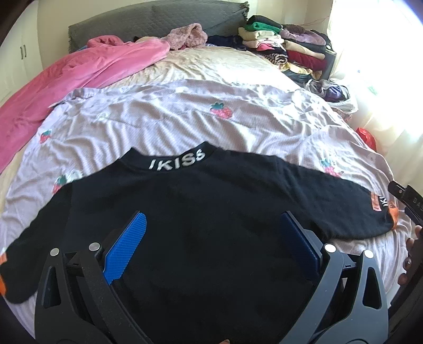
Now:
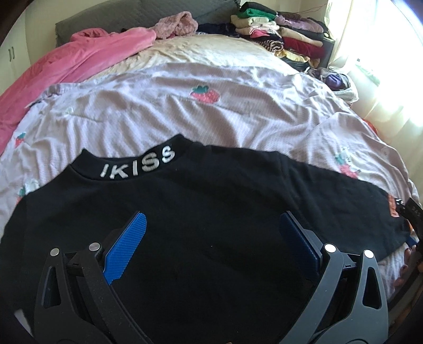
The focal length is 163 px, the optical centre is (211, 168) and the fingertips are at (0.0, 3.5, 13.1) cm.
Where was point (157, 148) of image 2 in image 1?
[192, 150]
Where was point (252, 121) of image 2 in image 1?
[257, 133]
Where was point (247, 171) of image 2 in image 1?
[254, 168]
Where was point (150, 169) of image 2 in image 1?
[188, 164]
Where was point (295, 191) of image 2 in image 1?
[287, 182]
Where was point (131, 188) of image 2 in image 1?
[174, 177]
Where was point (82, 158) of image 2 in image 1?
[131, 154]
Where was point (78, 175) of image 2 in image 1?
[127, 167]
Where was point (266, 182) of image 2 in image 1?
[266, 175]
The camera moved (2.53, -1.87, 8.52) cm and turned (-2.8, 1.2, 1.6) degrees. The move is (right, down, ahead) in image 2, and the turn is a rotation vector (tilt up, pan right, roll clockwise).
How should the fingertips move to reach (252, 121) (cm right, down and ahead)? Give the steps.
Match in image 1: (257, 133)
Lens distortion: small
With the camera's turn undone = (257, 133) rotated by (2.8, -1.2, -1.6) degrees = (253, 124)
Shift in y = 124 - 121 = 3 px, too small to triangulate
Depth ≈ 24.8 cm
Right of the camera ≈ 6.6 cm
Down from the camera ≈ -7.5 cm
From the fingertips = (right, down, depth) - fingertips = (6.6, -7.5, 24.8) - (0.0, 3.5, 13.1) = (6.6, -11.0, 11.7) cm
Between the fingers? no
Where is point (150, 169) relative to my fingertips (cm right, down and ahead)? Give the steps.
Match in image 1: (188, 164)
Lens distortion: too large to triangulate
Depth ≈ 17.1 cm
Right of the camera ≈ -6.7 cm
Down from the camera ≈ 0.1 cm
From the fingertips = (right, down, depth) - fingertips = (-6.7, 0.1, 17.1) - (0.0, 3.5, 13.1) = (-6.7, -3.4, 4.0) cm
Between the fingers? no
